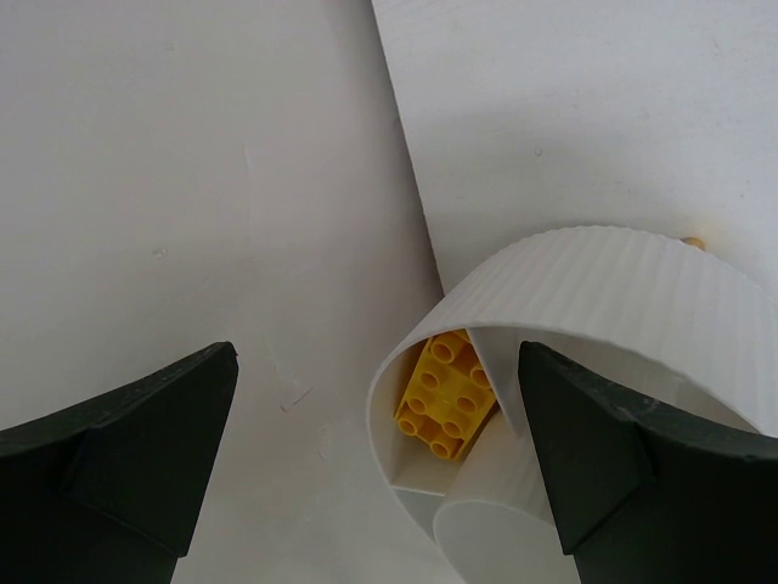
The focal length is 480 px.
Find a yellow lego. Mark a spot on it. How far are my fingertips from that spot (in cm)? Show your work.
Where the fingertips would meet: pixel (373, 350), depth ≈ 14.9 cm
Yellow lego: pixel (446, 402), depth ≈ 19.0 cm
Ahead = object depth − fingertip depth = 19.0 − 14.9 = 4.1 cm
Right of the fingertips ≈ 2.7 cm
Down from the fingertips ≈ 2.5 cm
Distance = √(ahead² + right² + down²) = √(4.1² + 2.7² + 2.5²) = 5.5 cm
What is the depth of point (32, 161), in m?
0.116
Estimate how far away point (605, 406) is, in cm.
8.9
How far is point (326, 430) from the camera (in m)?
0.206
